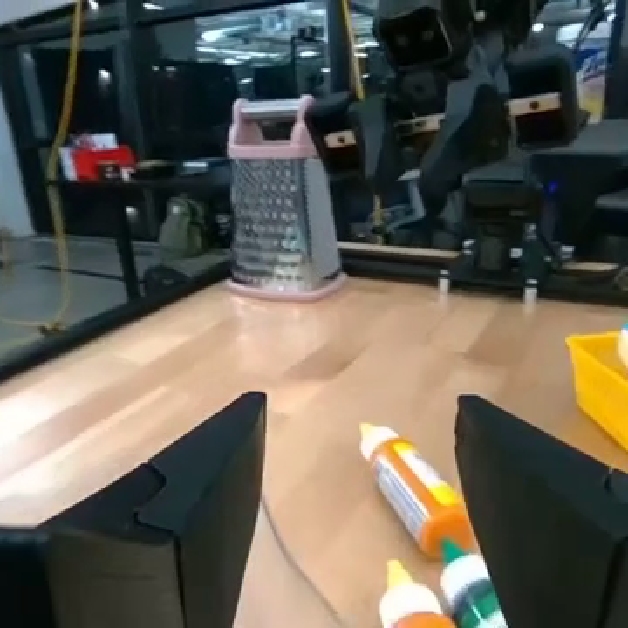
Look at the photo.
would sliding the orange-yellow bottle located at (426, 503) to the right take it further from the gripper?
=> yes
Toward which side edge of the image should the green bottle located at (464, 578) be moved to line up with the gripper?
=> left
